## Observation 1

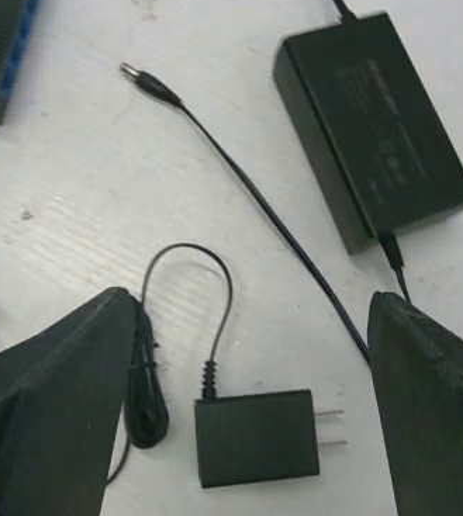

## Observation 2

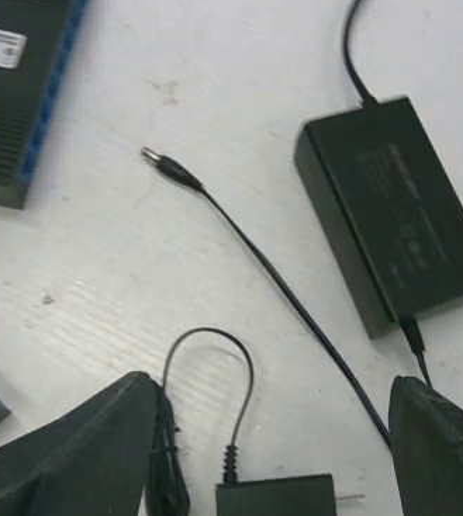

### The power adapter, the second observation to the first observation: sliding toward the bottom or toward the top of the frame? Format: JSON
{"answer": "toward the top"}

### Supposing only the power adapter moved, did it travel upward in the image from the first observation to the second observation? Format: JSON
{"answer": "no"}

